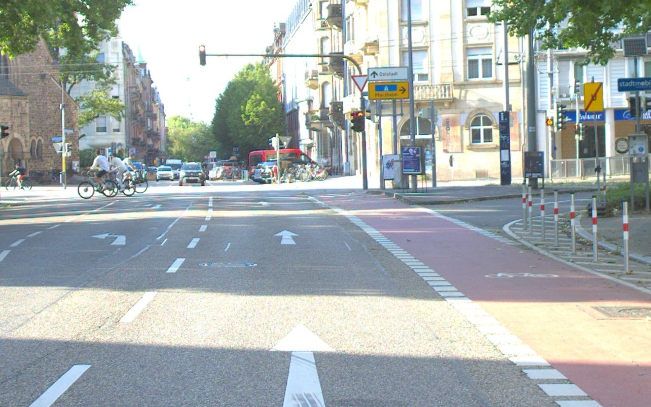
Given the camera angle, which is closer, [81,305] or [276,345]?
[276,345]

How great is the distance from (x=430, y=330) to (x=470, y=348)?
119 cm

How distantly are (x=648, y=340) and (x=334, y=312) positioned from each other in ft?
10.8

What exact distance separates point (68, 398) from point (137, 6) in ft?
195

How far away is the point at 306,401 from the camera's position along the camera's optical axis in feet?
32.9

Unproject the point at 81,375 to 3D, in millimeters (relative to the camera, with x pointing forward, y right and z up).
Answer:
(11065, -1641, -1145)

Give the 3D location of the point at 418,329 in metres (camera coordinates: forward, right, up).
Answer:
(13.96, 0.79, -1.07)

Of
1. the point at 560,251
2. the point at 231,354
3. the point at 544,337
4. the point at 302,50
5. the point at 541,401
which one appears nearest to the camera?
the point at 541,401

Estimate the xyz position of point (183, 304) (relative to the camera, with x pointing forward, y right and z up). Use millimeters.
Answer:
(16119, -1392, -983)

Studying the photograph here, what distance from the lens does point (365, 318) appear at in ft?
49.3

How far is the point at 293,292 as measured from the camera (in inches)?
687

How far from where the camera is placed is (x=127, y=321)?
47.7 feet

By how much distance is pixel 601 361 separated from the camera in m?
11.9

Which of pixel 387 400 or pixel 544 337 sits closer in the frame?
pixel 387 400

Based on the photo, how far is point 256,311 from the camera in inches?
609

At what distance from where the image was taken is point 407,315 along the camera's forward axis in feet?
50.1

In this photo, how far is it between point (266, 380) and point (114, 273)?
30.7 ft

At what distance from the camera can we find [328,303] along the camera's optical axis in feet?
53.3

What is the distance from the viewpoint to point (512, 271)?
20.6 m

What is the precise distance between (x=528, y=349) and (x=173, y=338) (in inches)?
113

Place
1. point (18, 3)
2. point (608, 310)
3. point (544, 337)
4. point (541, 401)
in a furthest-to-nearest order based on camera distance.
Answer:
point (18, 3) → point (608, 310) → point (544, 337) → point (541, 401)

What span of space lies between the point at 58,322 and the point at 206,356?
263 cm

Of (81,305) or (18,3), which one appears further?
(18,3)
